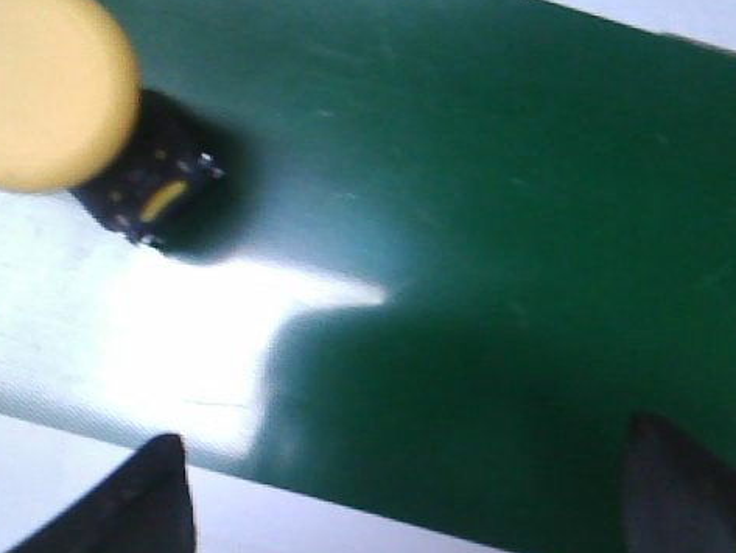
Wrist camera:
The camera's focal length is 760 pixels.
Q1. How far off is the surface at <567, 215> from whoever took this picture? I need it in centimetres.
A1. ~21.2 cm

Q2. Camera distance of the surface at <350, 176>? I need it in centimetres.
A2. ~21.1 cm

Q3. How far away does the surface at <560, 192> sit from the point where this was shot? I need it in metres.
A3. ~0.212 m

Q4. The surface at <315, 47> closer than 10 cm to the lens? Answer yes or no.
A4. No

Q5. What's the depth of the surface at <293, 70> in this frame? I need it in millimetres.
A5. ~213 mm

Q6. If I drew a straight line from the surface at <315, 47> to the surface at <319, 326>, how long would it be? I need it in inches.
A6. ~3.0 in

